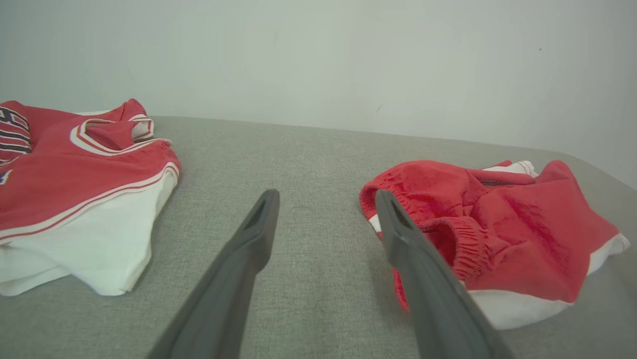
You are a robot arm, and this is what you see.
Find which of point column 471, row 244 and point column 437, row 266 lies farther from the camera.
point column 471, row 244
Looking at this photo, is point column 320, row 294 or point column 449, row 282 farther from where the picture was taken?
point column 320, row 294
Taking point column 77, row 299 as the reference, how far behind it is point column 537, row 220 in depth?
5.6 cm
